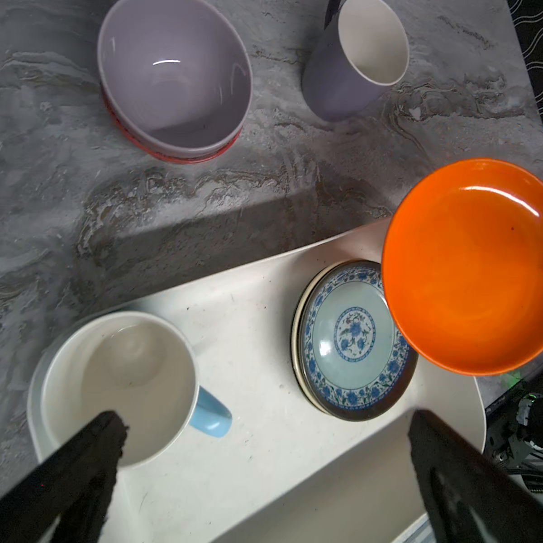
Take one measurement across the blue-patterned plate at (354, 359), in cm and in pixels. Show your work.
Actual size ≈ 15.2 cm
Opposite edges: (319, 275), (377, 415)
Size in pixels = √((377 − 319)² + (415 − 275)²) = 152 px
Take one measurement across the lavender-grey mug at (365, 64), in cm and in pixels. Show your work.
Actual size ≈ 9.3 cm
Opposite edges: (316, 47), (401, 77)
Size in pixels = √((401 − 316)² + (77 − 47)²) = 90 px
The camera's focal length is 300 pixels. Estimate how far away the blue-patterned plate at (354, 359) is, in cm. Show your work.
Distance from the camera = focal length × actual size ÷ size in pixels = 300 × 15.2 ÷ 152 = 30.0 cm
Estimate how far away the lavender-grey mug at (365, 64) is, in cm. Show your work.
Distance from the camera = focal length × actual size ÷ size in pixels = 300 × 9.3 ÷ 90 = 31.0 cm
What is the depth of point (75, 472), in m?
0.077
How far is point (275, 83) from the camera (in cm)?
35.3
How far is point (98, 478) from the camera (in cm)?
8.7
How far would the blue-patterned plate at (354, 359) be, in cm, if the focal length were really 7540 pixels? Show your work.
Distance from the camera = focal length × actual size ÷ size in pixels = 7540 × 15.2 ÷ 152 = 754.0 cm
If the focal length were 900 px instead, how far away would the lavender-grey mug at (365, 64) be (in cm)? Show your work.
Distance from the camera = focal length × actual size ÷ size in pixels = 900 × 9.3 ÷ 90 = 93.0 cm
